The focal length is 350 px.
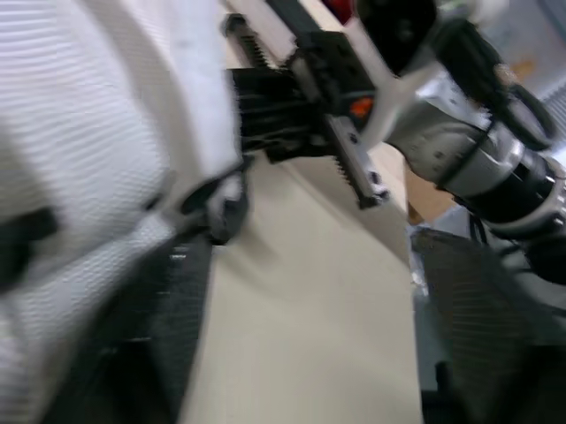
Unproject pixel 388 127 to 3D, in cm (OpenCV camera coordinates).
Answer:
(5.3, -4.3, 17.8)

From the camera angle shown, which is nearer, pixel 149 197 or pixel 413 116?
pixel 149 197

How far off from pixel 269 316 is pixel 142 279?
90 mm

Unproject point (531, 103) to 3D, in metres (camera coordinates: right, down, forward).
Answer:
(0.119, -0.052, 0.167)

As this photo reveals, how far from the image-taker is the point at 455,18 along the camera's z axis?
11.6cm

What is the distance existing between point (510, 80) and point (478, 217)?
0.612 ft

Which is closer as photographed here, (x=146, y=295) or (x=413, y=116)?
(x=146, y=295)

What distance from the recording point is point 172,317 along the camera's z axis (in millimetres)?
66

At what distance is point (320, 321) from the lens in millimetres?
169

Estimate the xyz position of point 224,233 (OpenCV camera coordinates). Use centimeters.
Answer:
(-1.9, 0.7, 11.0)

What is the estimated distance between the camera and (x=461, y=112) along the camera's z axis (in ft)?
0.71

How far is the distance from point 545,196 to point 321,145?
176mm

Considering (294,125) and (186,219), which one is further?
(294,125)

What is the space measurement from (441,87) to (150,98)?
195 mm

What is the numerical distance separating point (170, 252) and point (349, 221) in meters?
0.17

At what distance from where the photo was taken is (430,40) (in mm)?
124

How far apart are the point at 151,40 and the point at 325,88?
0.09 meters

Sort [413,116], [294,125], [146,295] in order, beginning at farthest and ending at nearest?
[413,116] > [294,125] > [146,295]

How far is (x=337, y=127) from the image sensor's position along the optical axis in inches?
6.00

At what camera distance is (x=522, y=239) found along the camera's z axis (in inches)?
10.39

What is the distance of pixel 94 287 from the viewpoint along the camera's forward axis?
0.230 feet

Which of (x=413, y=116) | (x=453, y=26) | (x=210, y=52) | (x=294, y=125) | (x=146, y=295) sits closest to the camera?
(x=146, y=295)

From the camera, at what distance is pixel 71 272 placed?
6.6 cm
